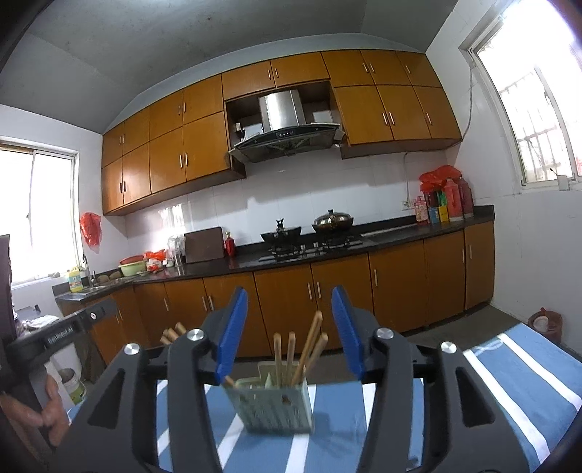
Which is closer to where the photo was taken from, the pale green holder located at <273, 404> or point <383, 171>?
The pale green holder located at <273, 404>.
